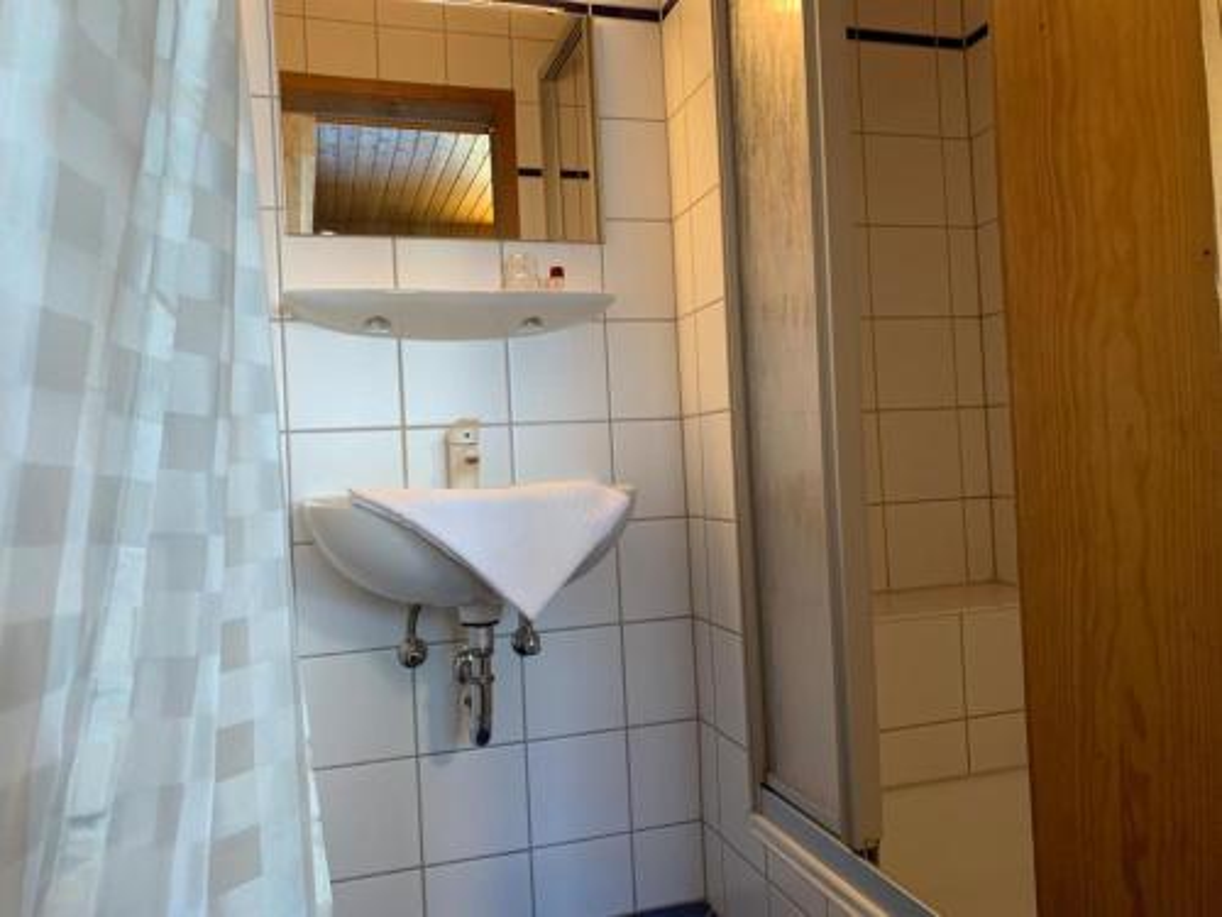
### Give me the range from the camera to the white towel on sink seen at [509, 531].
1.74 m

